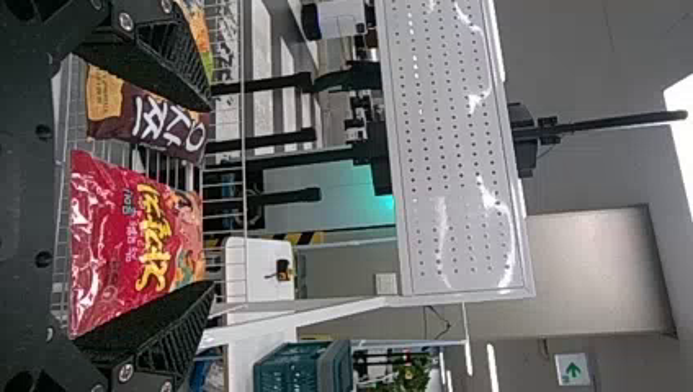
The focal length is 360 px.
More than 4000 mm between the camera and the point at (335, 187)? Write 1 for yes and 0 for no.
0
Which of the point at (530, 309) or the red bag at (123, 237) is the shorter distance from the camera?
The red bag at (123, 237).
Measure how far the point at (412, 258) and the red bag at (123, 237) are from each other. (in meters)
0.38 m.
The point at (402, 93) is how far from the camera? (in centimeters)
59 cm.
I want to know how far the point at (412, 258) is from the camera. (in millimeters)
540 mm.
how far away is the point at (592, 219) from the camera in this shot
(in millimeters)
2037 mm.
